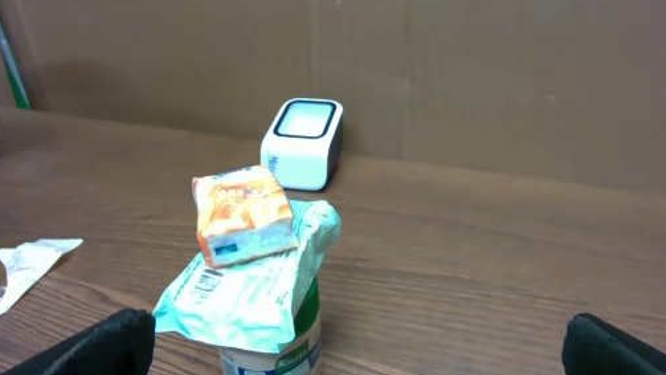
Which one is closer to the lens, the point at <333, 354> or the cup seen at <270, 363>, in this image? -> cup seen at <270, 363>
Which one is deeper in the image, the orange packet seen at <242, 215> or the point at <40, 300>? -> point at <40, 300>
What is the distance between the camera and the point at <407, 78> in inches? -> 24
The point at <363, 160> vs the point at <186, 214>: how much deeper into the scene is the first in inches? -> 5
